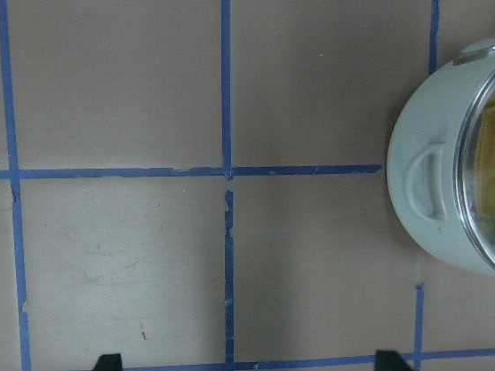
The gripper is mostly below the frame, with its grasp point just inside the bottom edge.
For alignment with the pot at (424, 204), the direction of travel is right.
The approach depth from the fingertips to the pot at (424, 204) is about 23.6 cm.
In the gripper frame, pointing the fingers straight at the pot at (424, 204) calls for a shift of 18.5 cm right and 4.1 cm up.
